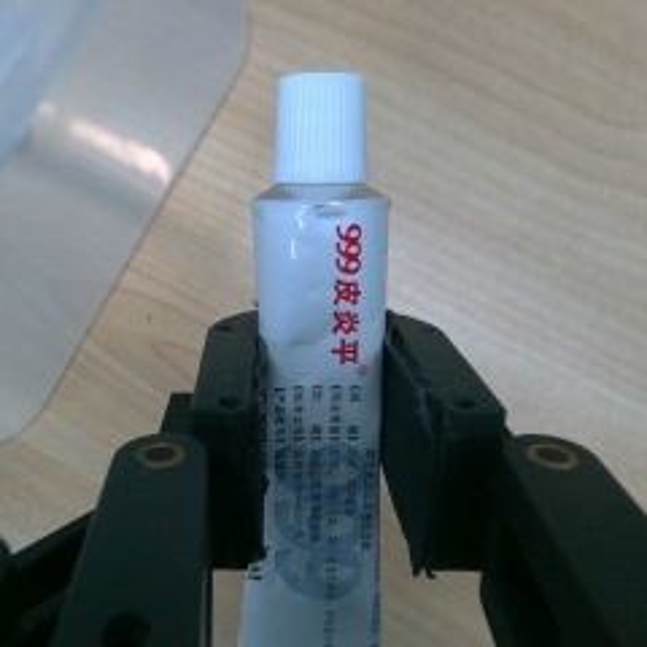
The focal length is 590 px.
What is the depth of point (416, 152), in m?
0.184
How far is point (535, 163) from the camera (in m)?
0.181
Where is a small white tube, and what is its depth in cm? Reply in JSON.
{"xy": [319, 214], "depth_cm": 8.7}
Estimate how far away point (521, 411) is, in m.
0.175
